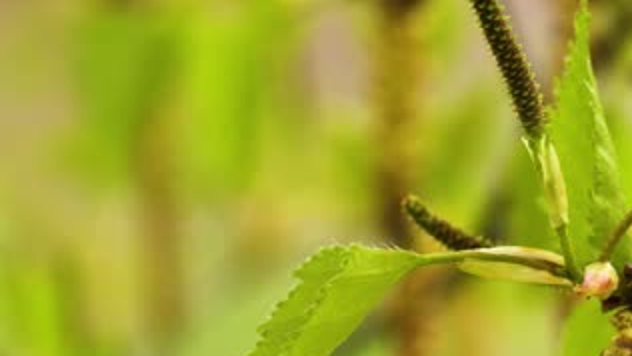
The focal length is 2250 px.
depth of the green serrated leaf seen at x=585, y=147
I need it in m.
0.322 m.

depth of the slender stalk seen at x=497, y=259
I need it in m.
0.315 m.

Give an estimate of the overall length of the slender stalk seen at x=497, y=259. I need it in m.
0.020 m.

